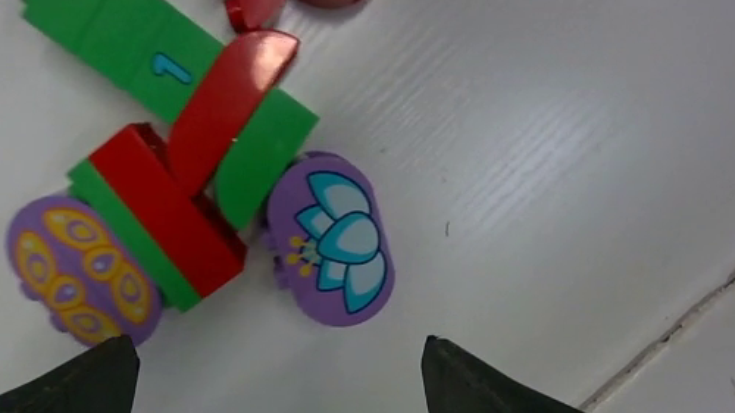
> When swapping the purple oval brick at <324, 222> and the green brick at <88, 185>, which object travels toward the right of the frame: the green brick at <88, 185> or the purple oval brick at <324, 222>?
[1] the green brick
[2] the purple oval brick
1
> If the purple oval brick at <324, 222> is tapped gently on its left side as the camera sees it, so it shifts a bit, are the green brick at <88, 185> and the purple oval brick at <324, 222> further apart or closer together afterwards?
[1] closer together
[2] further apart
2
